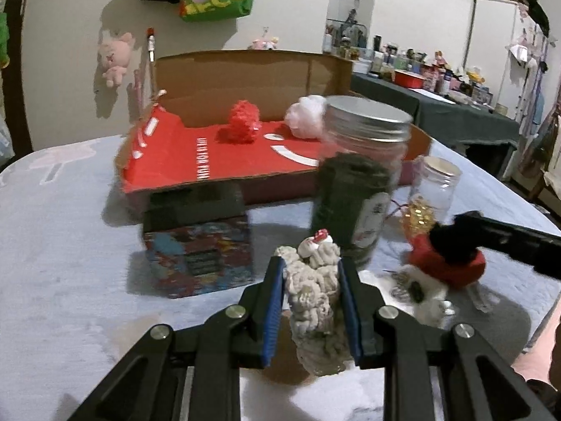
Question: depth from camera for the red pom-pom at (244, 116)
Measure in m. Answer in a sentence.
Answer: From where the picture was taken, the red pom-pom at (244, 116) is about 0.348 m away.

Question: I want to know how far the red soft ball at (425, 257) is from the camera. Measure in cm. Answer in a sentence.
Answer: The red soft ball at (425, 257) sits 19.4 cm from the camera.

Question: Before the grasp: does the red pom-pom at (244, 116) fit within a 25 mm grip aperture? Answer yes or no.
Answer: no

